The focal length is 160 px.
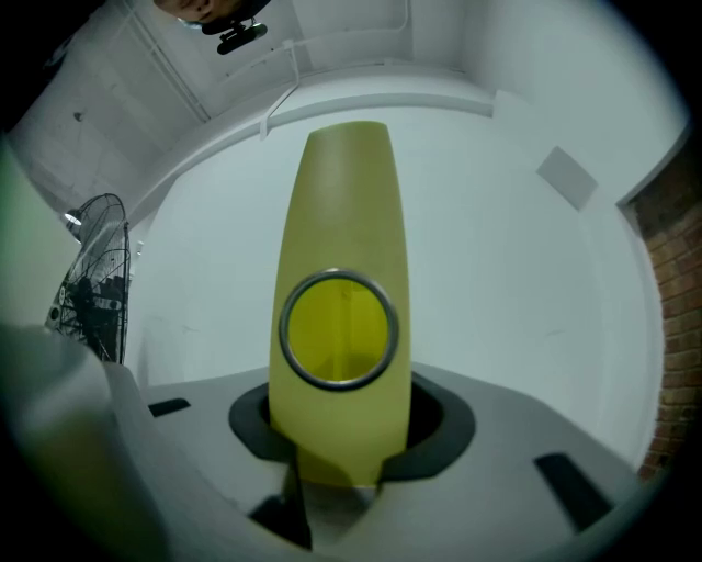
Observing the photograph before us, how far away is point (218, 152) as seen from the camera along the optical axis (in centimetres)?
77.0

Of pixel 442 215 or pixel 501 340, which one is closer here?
pixel 501 340

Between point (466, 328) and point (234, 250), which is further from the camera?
point (234, 250)

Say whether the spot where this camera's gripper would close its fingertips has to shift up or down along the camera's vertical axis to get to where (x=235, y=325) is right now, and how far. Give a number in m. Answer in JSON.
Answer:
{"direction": "down", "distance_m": 0.066}

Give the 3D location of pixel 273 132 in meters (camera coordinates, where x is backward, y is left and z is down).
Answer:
(-0.667, 0.422, -0.786)

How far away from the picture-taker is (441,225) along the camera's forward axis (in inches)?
13.95

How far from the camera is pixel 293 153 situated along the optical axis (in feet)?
1.801

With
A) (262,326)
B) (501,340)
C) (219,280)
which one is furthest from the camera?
(219,280)

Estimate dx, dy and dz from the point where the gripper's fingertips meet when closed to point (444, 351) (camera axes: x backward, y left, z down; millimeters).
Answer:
(-168, -181, 84)

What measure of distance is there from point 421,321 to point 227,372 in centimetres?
47.3

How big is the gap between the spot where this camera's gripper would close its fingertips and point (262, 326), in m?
0.322

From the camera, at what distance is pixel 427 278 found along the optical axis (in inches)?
12.73

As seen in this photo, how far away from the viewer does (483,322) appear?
10.86 inches

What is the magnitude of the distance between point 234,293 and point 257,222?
0.226 meters

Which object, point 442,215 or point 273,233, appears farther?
point 273,233

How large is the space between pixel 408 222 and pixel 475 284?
0.205 metres

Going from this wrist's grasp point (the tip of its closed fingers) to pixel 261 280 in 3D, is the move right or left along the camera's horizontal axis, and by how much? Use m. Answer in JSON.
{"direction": "left", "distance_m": 0.224}

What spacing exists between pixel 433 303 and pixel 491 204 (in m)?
0.335

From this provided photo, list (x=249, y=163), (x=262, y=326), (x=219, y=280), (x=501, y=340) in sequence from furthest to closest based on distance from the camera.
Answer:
(x=249, y=163), (x=219, y=280), (x=262, y=326), (x=501, y=340)

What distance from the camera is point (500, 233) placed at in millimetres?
323

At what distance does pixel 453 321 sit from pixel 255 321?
436 millimetres

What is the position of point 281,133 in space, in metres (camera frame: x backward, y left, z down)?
(-0.641, 0.359, -0.736)

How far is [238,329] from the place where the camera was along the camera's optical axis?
360 millimetres

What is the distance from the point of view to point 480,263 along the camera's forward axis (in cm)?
31.1

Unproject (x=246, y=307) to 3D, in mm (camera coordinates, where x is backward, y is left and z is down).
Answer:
(-375, 268, 74)

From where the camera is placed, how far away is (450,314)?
0.293 metres

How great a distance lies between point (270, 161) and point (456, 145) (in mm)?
722
